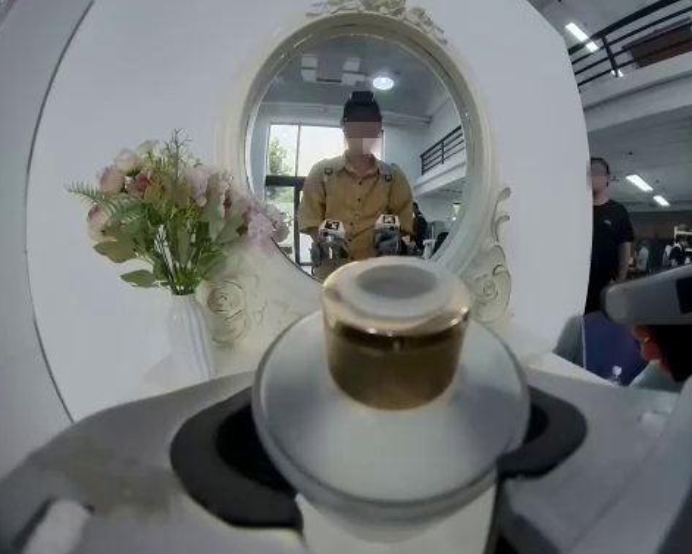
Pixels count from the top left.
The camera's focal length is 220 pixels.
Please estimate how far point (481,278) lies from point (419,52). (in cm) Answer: 51.5 centimetres
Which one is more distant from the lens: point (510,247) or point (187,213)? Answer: point (510,247)
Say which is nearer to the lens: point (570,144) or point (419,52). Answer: point (419,52)
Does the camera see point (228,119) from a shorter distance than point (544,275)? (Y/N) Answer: Y
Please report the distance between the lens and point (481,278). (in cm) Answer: 40.3 centimetres
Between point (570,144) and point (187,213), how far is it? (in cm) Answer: 97.1 centimetres
